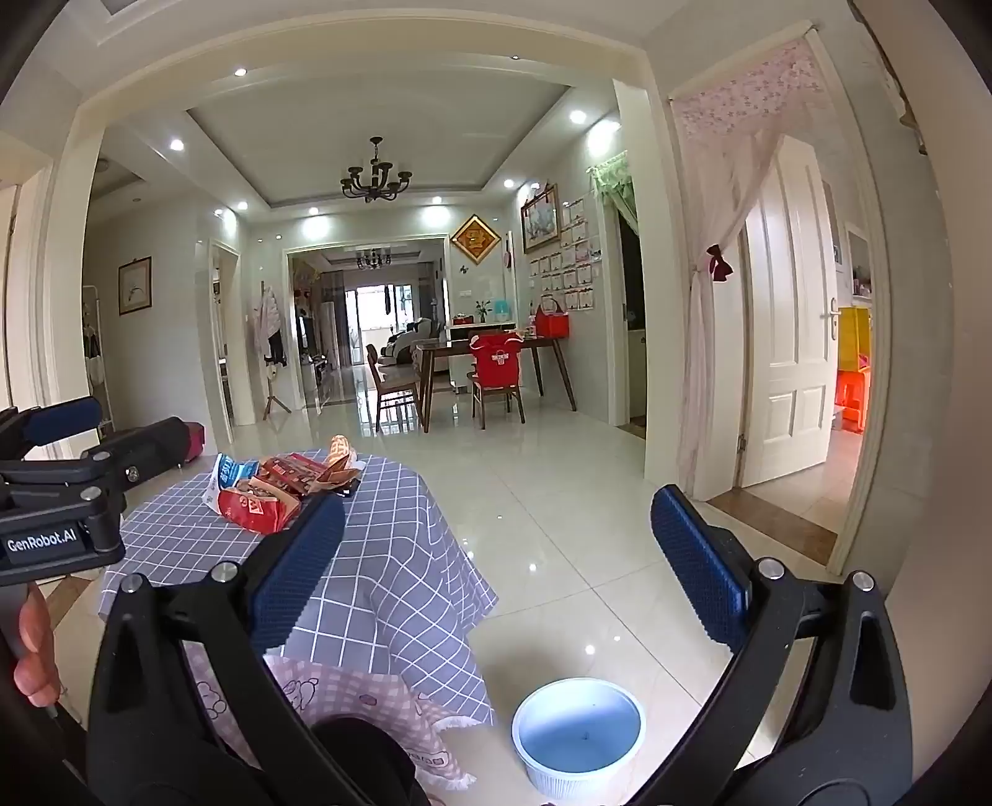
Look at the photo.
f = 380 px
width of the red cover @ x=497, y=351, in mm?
344 mm
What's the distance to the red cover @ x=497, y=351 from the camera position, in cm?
308.6 cm
